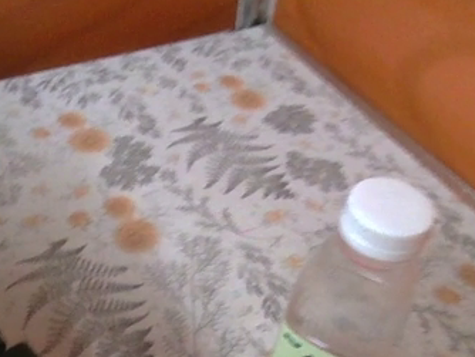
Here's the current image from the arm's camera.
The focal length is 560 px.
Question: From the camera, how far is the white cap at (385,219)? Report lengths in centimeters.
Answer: 24.2 centimetres

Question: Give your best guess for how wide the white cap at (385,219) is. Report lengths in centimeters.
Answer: 3.6 centimetres

